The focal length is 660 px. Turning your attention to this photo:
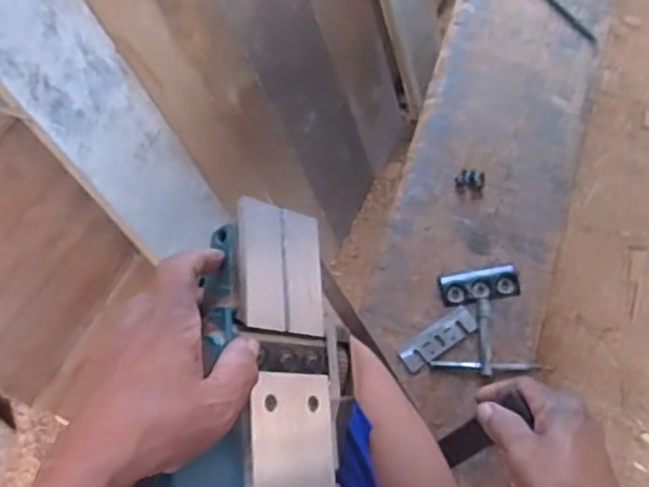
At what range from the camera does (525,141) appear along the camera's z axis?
737 mm

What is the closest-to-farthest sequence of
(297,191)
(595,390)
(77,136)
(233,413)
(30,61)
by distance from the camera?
(233,413)
(30,61)
(77,136)
(297,191)
(595,390)

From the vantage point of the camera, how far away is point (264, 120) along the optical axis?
36.11 inches

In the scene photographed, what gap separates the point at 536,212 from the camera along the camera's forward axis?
0.708 metres

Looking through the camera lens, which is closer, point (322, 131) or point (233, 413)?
point (233, 413)

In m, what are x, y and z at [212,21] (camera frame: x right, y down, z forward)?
(-0.135, -0.266, 0.786)

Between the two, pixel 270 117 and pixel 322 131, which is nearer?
pixel 270 117

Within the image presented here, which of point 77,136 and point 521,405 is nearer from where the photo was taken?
point 521,405

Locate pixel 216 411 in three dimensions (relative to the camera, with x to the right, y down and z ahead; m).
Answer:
(-0.060, 0.094, 0.366)

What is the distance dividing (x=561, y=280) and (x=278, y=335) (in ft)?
3.329

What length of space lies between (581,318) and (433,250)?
2.393 feet

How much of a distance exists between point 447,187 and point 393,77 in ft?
1.848

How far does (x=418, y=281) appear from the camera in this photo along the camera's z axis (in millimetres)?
683

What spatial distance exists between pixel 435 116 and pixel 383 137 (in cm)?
49.4

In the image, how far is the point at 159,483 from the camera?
0.379m

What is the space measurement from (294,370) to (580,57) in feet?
1.778

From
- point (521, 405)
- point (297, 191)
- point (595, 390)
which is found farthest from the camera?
point (595, 390)

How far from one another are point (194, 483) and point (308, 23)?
2.406 feet

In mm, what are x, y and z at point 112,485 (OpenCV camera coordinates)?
(-111, 127, 343)

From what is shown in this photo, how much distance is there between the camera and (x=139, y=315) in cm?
41.5

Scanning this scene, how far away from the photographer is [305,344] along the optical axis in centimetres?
46.4

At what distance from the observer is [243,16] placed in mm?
834

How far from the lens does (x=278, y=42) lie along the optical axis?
2.974 ft
